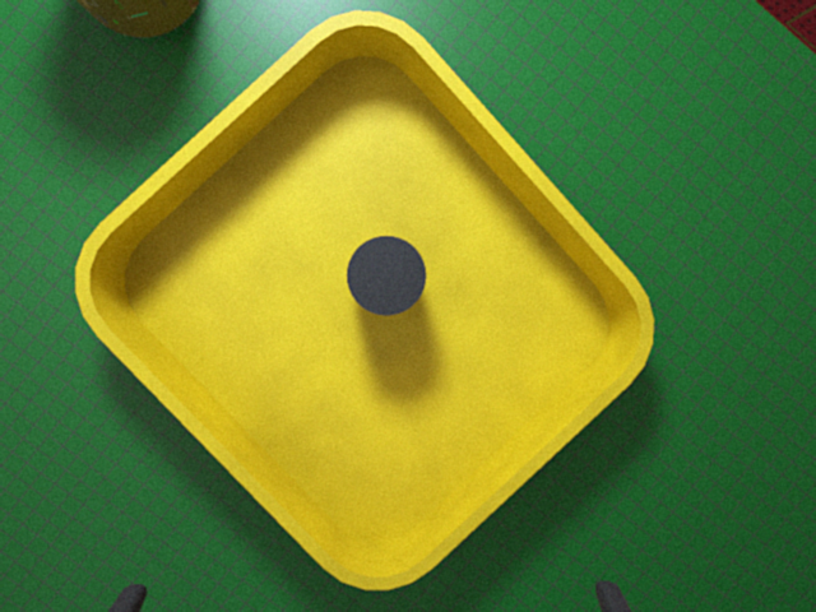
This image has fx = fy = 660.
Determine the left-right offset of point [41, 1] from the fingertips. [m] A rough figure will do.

Left: 0.21 m.

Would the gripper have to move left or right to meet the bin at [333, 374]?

Left.

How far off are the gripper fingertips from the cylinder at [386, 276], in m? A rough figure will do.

Roughly 0.21 m.

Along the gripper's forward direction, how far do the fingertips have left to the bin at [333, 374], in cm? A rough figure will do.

Roughly 24 cm.

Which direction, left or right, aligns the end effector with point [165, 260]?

Left.

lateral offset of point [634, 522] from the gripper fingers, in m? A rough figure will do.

Right: 0.15 m.

